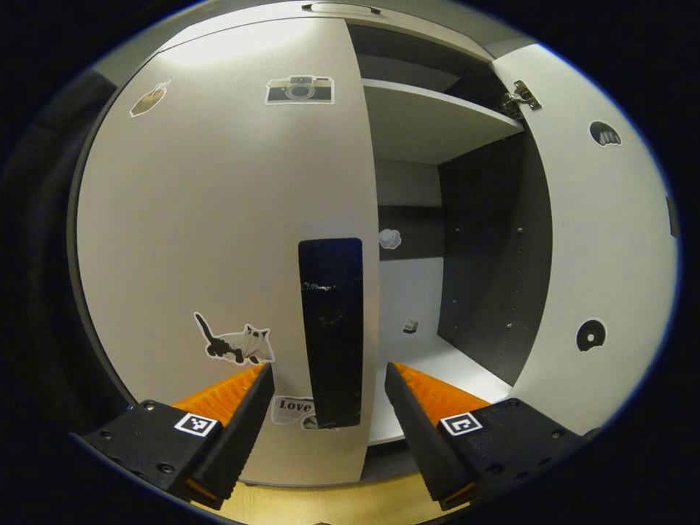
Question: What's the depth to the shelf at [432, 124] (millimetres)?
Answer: 247

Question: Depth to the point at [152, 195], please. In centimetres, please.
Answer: 11

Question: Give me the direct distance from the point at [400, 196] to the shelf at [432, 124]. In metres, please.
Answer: 0.21

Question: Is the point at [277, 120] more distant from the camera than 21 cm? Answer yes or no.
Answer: No

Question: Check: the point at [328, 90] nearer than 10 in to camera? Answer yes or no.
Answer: Yes

